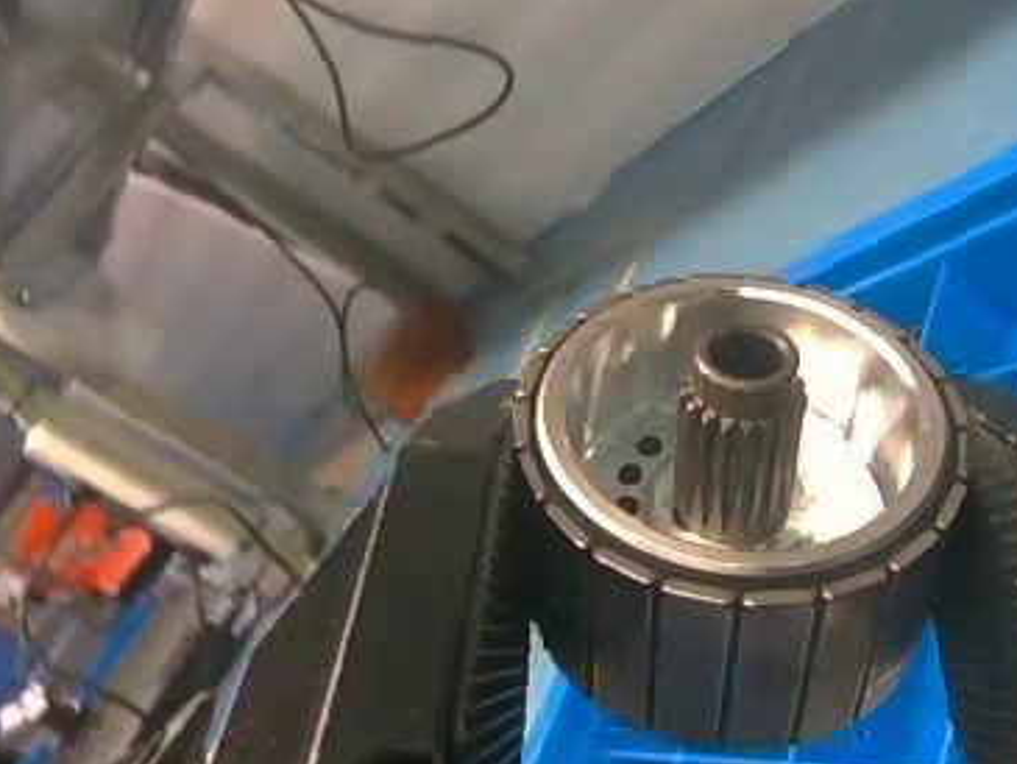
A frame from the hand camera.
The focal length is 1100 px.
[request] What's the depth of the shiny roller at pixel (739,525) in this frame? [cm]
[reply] 8.1
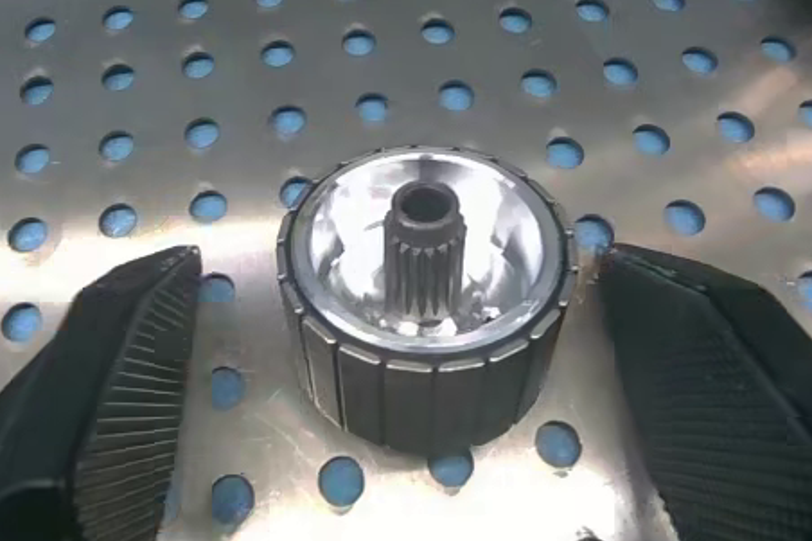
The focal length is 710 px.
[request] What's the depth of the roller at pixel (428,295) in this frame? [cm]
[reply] 8.8
